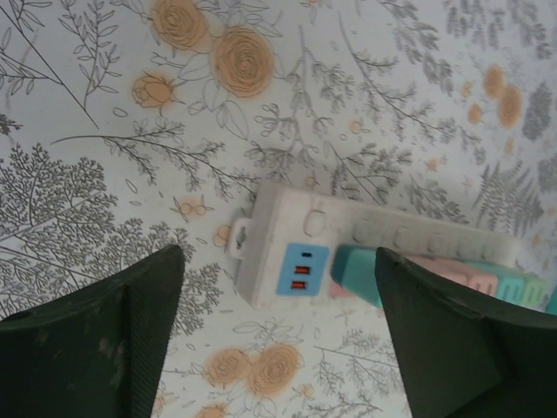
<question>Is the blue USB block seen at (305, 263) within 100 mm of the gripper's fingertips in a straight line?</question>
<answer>Yes</answer>
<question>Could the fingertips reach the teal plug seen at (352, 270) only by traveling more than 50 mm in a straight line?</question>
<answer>Yes</answer>
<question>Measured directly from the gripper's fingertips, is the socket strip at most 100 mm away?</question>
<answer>Yes</answer>
